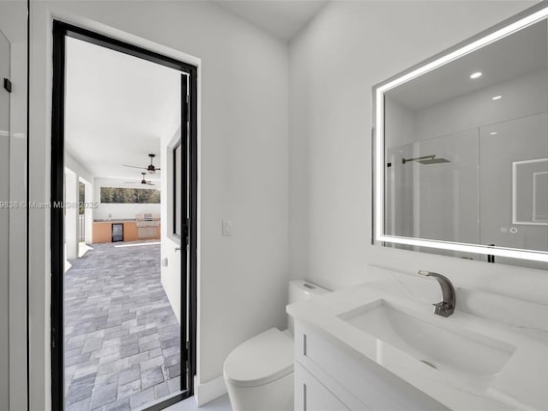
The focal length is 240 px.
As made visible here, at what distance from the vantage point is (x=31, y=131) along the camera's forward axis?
1.12 m

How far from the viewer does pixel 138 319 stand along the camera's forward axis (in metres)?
2.37

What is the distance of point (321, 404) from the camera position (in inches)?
31.6

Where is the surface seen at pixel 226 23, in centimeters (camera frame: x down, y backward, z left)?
(-123, -163, 32)

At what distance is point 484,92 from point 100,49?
217cm

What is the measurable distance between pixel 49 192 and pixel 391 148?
1676 millimetres

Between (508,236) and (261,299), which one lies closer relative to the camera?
(508,236)

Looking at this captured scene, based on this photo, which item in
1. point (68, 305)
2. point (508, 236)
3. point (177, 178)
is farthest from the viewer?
point (177, 178)

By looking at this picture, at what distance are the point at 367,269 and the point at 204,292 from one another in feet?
3.31

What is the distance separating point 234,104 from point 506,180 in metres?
1.50

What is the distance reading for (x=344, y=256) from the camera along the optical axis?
143cm

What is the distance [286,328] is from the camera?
72.8 inches

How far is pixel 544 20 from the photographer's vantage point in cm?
75

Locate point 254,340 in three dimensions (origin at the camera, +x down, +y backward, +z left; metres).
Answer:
(0.85, -1.52, 0.12)

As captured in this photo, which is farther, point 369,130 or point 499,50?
point 369,130

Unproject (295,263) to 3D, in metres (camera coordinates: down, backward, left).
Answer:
(0.45, -1.83, -0.17)

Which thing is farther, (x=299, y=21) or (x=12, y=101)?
(x=299, y=21)

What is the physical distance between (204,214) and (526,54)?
5.31ft

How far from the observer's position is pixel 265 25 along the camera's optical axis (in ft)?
5.76

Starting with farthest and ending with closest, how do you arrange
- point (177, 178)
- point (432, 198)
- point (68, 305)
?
point (177, 178) > point (68, 305) > point (432, 198)

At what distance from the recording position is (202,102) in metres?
1.54

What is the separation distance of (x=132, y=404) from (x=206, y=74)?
2113 millimetres

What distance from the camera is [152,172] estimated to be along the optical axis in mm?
2409
